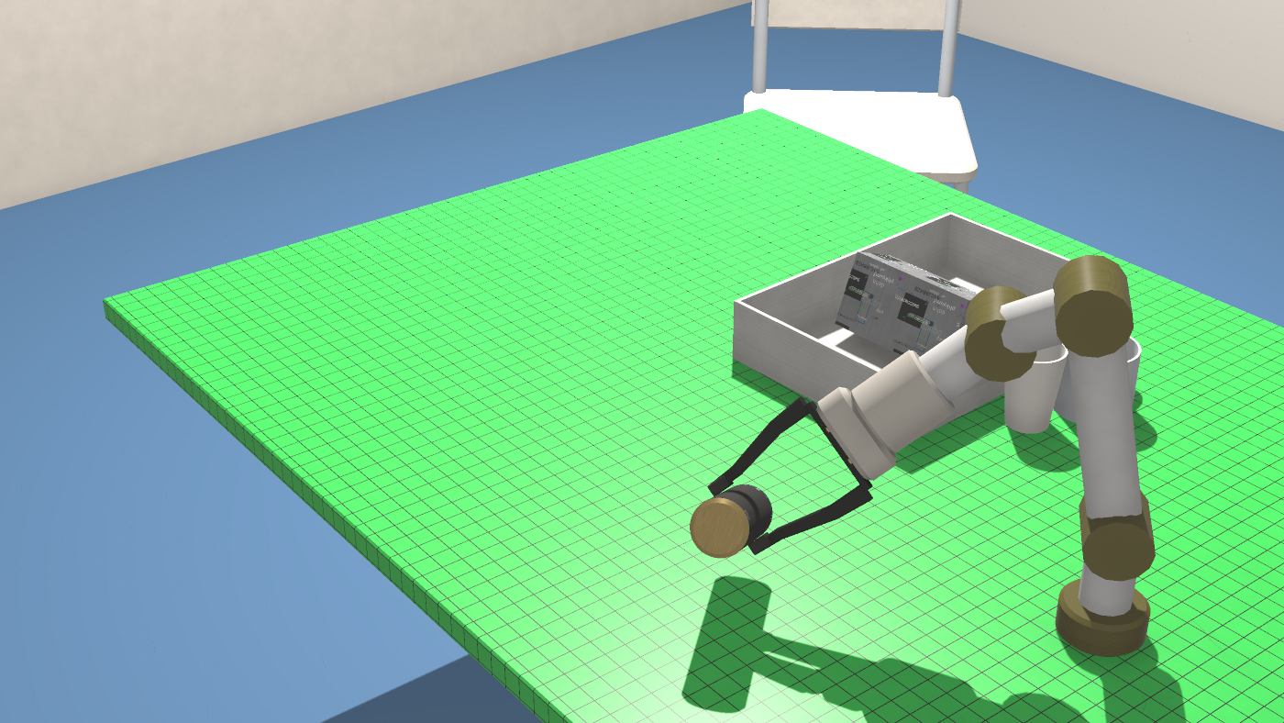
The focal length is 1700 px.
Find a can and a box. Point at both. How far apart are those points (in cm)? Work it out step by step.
Can: pixel (730, 520), depth ≈ 147.5 cm
Box: pixel (901, 305), depth ≈ 192.9 cm
Gap in the image plane ≈ 29.7 cm
Depth gap = 192.9 - 147.5 = 45.4 cm
Straight-line distance = √(gap in the image plane² + depth gap²) = √(29.7² + 45.4²) = 54.3 cm
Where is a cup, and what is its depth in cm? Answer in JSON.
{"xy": [1035, 392], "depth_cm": 179.6}
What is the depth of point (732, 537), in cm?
147.5
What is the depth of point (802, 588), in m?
1.586
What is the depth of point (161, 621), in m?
2.698
